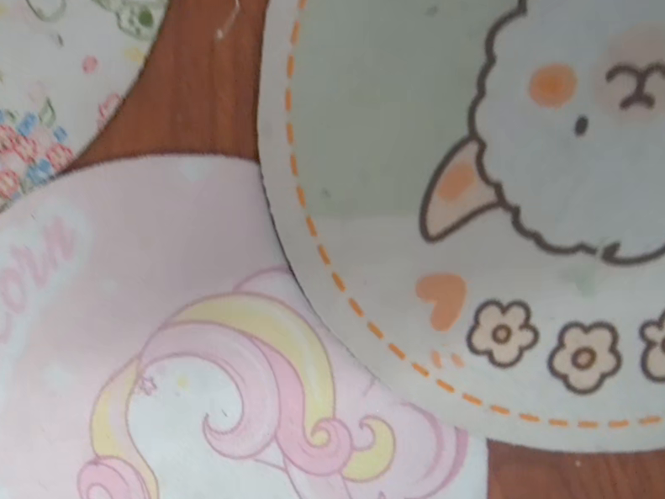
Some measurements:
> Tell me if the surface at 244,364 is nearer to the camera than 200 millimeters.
Yes.
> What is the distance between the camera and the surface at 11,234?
Approx. 147 millimeters.
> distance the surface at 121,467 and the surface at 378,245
Approx. 96 millimeters.
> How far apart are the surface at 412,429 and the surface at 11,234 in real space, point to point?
Approx. 127 millimeters.
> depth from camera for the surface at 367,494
Approx. 170 millimeters.
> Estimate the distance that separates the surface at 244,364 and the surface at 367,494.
Approx. 52 millimeters.
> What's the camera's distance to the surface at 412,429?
Approx. 172 millimeters.
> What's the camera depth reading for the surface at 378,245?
Approx. 166 millimeters.
